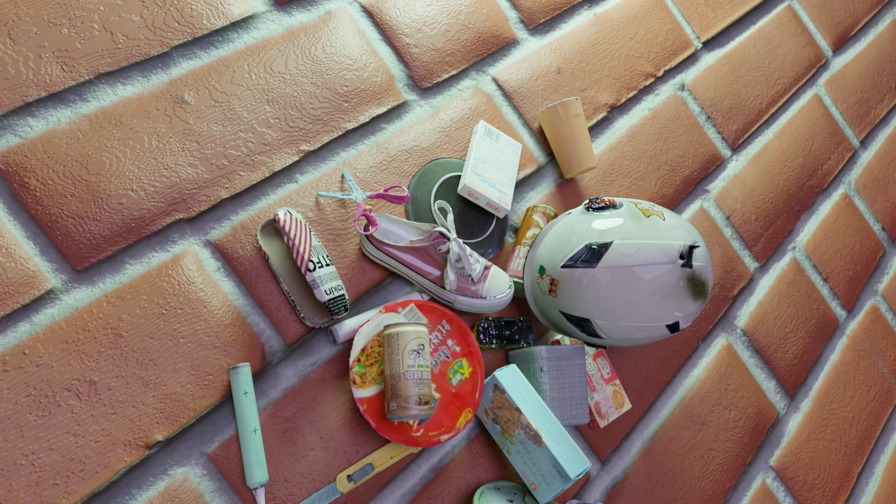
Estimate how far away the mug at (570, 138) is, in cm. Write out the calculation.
Edge pixels: (557, 101), (581, 174)
Actual size across the view ~ 13.2 cm
Apparent size = sqrt((581 - 557)**2 + (174 - 101)**2) = 77 px
Focal length ~ 640 px
Depth = focal length * actual size / apparent size = 640 * 13.2 / 77 = 109.7 cm
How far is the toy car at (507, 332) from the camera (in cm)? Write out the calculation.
Edge pixels: (472, 332), (534, 332)
Actual size across the view ~ 9.3 cm
Apparent size = 534 - 472 = 62 px
Depth = focal length * actual size / apparent size = 640 * 9.3 / 62 = 96.0 cm
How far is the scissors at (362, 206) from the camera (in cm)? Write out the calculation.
Edge pixels: (321, 192), (369, 235)
Actual size across the view ~ 9.0 cm
Apparent size = sqrt((369 - 321)**2 + (235 - 192)**2) = 64 px
Depth = focal length * actual size / apparent size = 640 * 9.0 / 64 = 90.0 cm
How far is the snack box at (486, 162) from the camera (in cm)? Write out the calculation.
Edge pixels: (500, 131), (481, 207)
Actual size across the view ~ 12.4 cm
Apparent size = sqrt((500 - 481)**2 + (207 - 131)**2) = 78 px
Depth = focal length * actual size / apparent size = 640 * 12.4 / 78 = 101.7 cm
